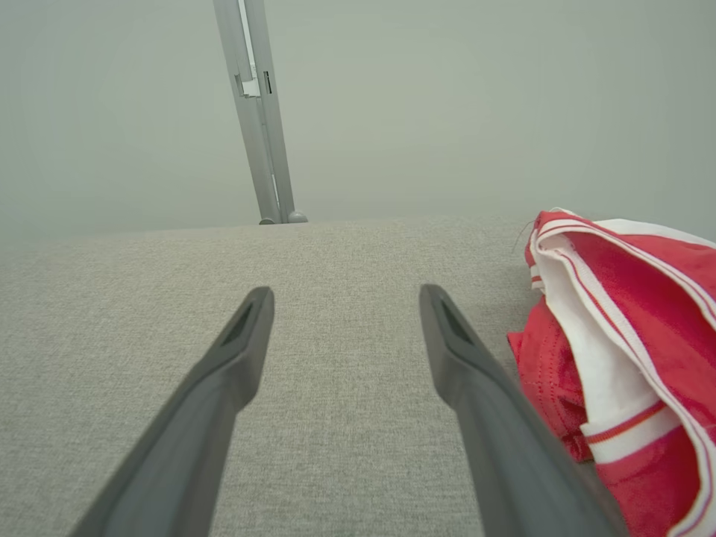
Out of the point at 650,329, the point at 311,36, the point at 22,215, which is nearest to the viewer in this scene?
the point at 650,329

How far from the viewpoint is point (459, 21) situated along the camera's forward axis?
0.53 meters

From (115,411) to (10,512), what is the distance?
0.07 meters

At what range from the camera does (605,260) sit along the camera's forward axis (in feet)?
0.67

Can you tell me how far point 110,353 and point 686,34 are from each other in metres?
0.80

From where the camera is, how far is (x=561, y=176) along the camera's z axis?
644 millimetres

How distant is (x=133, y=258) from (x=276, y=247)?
0.15 m

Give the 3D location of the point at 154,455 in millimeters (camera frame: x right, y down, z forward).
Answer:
(-35, 32, 60)

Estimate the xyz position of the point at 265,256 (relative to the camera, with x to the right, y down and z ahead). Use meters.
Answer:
(-0.091, -0.012, 0.351)

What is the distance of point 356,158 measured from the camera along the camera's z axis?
2.119 ft

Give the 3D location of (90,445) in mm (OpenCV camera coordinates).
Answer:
(-151, 101, 194)

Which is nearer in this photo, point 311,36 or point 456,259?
point 456,259

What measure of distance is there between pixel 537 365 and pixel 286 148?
55.9cm

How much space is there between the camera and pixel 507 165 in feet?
2.11

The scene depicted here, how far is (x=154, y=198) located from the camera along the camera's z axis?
669mm

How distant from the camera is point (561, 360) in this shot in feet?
0.62

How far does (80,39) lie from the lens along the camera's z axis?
1.678 ft

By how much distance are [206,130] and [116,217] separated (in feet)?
0.89

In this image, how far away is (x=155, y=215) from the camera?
689 millimetres

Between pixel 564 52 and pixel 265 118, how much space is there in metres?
0.47

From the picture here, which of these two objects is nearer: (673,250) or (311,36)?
(673,250)

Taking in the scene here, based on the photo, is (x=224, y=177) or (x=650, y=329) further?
(x=224, y=177)

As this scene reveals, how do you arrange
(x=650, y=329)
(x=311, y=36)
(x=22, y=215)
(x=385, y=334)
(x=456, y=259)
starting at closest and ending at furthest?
(x=650, y=329), (x=385, y=334), (x=456, y=259), (x=311, y=36), (x=22, y=215)
